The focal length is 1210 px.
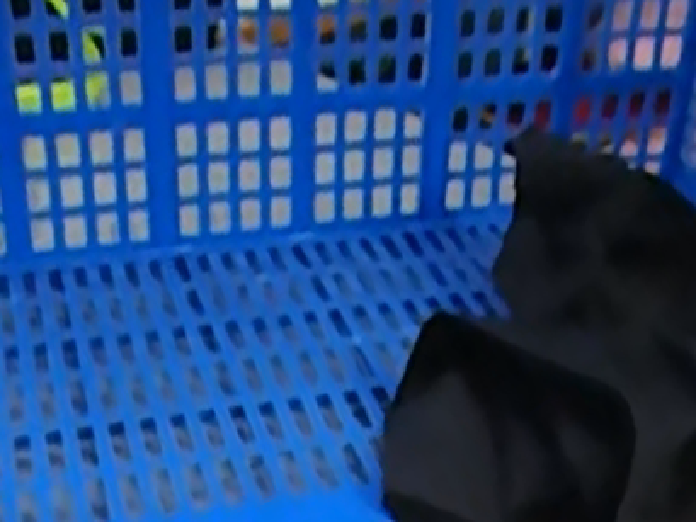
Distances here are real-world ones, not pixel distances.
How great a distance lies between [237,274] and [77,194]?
0.11m

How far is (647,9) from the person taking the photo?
0.82 m

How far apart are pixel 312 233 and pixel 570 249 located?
200 millimetres

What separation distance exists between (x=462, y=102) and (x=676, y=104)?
0.533 feet

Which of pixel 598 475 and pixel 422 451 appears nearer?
pixel 598 475

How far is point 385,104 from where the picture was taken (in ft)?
2.64

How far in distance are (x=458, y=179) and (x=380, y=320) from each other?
0.479 ft

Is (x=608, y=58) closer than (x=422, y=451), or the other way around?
(x=422, y=451)

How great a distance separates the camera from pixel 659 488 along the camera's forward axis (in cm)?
55.0

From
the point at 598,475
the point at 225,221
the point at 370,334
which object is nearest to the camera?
the point at 598,475

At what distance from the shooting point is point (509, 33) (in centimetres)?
80.0

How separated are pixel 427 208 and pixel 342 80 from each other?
11.4 cm

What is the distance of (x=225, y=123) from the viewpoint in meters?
0.77

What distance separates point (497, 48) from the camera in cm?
80.1

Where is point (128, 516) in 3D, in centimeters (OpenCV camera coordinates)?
(-10.6, 12.4, 58.2)

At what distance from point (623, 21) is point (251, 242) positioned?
0.955 feet

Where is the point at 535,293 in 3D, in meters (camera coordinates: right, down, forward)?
(0.105, 0.018, 0.677)

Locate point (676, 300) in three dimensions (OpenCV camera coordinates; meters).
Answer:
(0.172, 0.021, 0.635)

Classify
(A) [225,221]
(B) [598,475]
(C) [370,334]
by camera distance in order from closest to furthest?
(B) [598,475], (C) [370,334], (A) [225,221]

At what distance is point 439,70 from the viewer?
79.9cm

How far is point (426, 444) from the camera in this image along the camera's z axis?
61.5cm

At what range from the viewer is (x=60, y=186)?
756mm

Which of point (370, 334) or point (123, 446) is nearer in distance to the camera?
point (123, 446)
